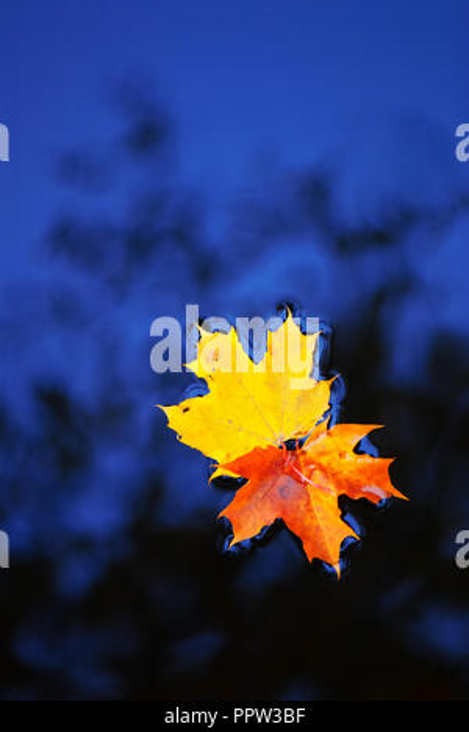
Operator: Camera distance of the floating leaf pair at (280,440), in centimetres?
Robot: around 35 centimeters
